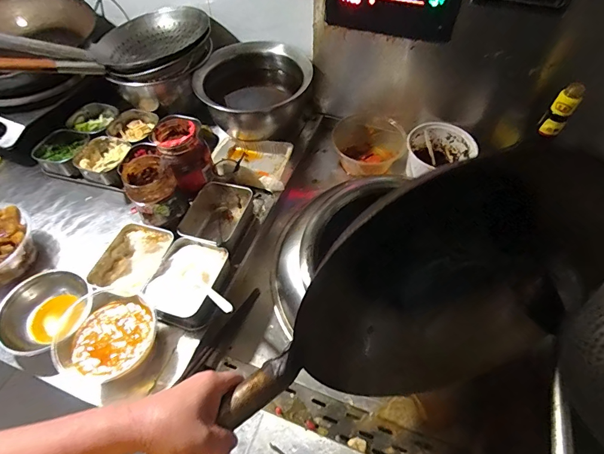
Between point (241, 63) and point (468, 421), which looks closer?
point (468, 421)

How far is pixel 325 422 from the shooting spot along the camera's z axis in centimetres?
56.9

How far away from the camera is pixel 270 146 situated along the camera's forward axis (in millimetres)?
854

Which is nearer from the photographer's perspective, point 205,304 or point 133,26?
point 205,304

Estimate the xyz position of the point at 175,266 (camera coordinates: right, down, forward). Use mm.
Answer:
(-216, 67, 630)

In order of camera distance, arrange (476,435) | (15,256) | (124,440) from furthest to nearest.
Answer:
(15,256)
(476,435)
(124,440)

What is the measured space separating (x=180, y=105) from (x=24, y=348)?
0.62 metres

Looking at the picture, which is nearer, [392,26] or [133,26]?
[392,26]

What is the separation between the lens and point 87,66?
77.6 centimetres

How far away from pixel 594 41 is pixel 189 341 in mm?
934

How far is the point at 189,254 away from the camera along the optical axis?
2.108 ft

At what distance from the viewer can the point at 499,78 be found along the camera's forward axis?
0.76 metres

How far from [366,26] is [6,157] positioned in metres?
0.85

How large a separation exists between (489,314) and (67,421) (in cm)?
51.4

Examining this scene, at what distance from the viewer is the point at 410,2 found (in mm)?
692

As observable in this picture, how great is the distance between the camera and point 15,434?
0.32m

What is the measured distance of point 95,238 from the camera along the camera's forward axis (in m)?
0.74

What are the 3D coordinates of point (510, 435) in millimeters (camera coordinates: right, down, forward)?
(288, 288, 511)

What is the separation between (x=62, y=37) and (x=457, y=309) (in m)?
1.23

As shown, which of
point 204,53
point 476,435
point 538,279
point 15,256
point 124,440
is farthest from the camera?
point 204,53

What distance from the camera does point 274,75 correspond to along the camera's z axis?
914 mm

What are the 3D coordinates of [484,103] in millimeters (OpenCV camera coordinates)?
(401, -269, 811)

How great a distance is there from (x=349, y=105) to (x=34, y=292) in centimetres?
82.5
